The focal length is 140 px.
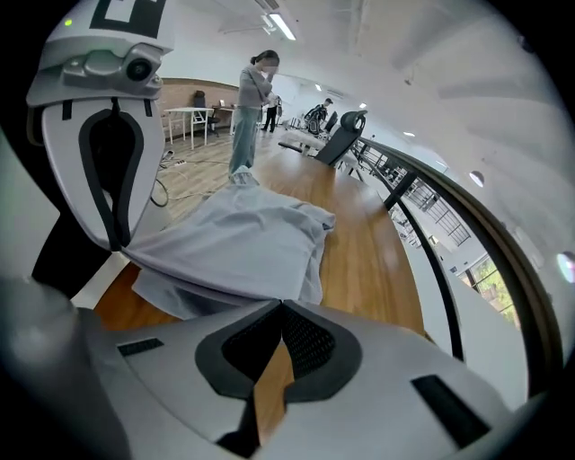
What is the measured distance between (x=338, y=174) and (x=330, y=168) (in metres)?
0.07

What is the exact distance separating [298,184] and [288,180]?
0.04 m

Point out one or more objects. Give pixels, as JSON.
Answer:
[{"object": "pants", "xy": [243, 238]}, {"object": "person", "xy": [252, 89]}]

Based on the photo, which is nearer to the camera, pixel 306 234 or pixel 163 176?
pixel 306 234

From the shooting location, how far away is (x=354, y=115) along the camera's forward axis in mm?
682

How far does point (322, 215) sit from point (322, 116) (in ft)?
6.59

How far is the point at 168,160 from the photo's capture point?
1648 millimetres

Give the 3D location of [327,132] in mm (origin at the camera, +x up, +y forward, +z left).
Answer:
(1211, 1356, -516)

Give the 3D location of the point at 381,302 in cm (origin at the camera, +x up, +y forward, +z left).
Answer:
(-13.0, 20.7, -18.3)

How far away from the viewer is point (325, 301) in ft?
0.61

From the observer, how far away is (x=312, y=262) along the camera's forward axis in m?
0.21

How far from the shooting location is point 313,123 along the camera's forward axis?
1.50 meters

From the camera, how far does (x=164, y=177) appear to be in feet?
4.52

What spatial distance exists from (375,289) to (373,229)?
213mm

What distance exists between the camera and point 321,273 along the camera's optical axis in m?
0.22

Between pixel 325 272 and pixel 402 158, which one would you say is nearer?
pixel 325 272

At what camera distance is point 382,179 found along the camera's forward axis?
89.4cm
